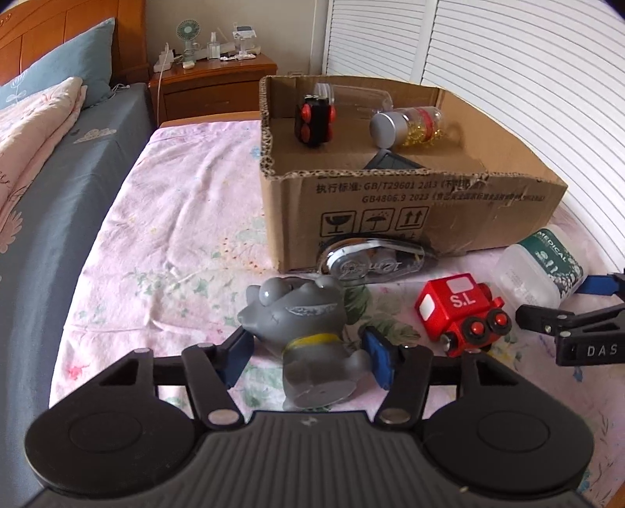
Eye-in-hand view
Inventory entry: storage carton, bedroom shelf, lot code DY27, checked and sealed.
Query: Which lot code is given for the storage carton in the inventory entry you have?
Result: The lot code given is DY27.
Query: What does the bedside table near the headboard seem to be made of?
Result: It seems to be made of wood.
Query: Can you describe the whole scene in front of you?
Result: I'm looking at a bedroom, with a pink floral sheet spread in front of me and a bed with blue bedding on the left. On the sheet are an open carton, a grey figure with a yellow band, a red toy vehicle and a plastic container with a green label. A wooden nightstand with a small fan on it stands in the background.
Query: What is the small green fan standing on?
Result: The fan is standing on the wooden nightstand.
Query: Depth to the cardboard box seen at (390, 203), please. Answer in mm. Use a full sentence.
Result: The cardboard box seen at (390, 203) lies at roughly 159 mm from the camera.
